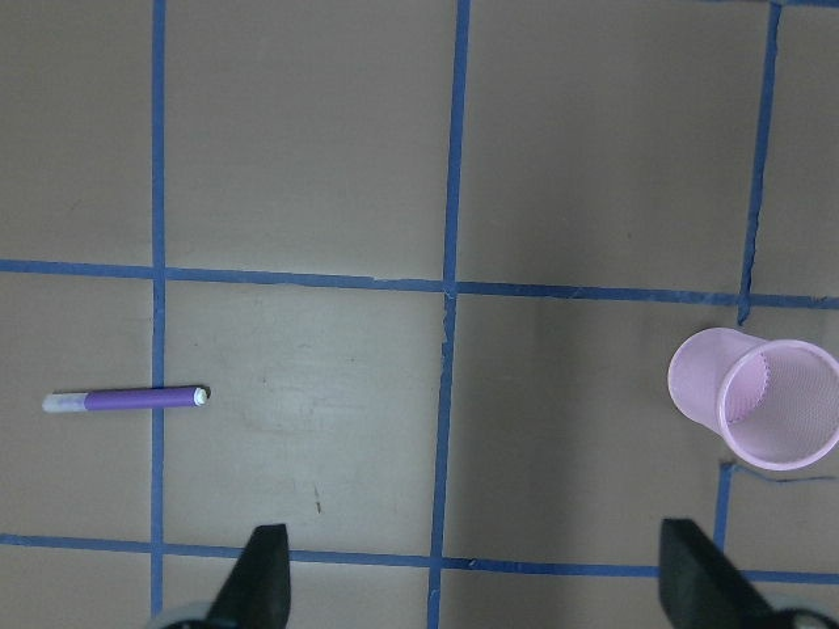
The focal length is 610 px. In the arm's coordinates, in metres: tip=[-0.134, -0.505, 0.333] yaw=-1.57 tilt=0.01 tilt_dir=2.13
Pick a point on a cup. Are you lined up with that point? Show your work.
Cup: at (764, 393)
Where the gripper would land: (443, 338)
Error right in the picture ≈ 0.264 m
Error up in the picture ≈ -0.048 m
Picture right, in the arm's axes = (cos(yaw), sin(yaw)) = (cos(-1.57), sin(-1.57)) = (0.001, -1.000)
Picture up, in the arm's axes = (-sin(yaw), cos(yaw)) = (1.000, 0.001)
Move = error right × picture right + error up × picture up = 0.264 × (0.001, -1.000) + (-0.048) × (1.000, 0.001) = (-0.048, -0.264) m
Target = tip + move = (-0.134, -0.505) + (-0.048, -0.264) = (-0.182, -0.769) m
Distance to move = √((-0.048)² + (-0.264)²) = 0.268 m
Lined up (within 0.02 m)? 0.268 ≥ 0.02, so no
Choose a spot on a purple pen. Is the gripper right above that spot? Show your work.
Purple pen: at (178, 396)
Where the gripper would land: (443, 338)
Error right in the picture ≈ -0.218 m
Error up in the picture ≈ -0.044 m
Picture right, in the arm's axes = (cos(yaw), sin(yaw)) = (cos(-1.57), sin(-1.57)) = (0.001, -1.000)
Picture up, in the arm's axes = (-sin(yaw), cos(yaw)) = (1.000, 0.001)
Move = error right × picture right + error up × picture up = -0.218 × (0.001, -1.000) + (-0.044) × (1.000, 0.001) = (-0.044, 0.218) m
Target = tip + move = (-0.134, -0.505) + (-0.044, 0.218) = (-0.178, -0.287) m
Distance to move = √((-0.044)² + 0.218²) = 0.222 m
Lined up (within 0.02 m)? 0.222 ≥ 0.02, so no
